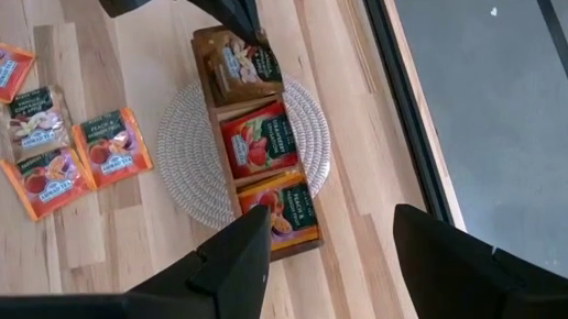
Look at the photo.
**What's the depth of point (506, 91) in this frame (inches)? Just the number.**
57.2

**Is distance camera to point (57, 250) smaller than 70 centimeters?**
yes

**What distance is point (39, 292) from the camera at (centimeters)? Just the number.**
36.7

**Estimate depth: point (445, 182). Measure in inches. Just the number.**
16.7

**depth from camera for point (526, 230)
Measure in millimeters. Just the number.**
1325

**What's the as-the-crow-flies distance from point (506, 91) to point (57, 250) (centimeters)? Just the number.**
164.1

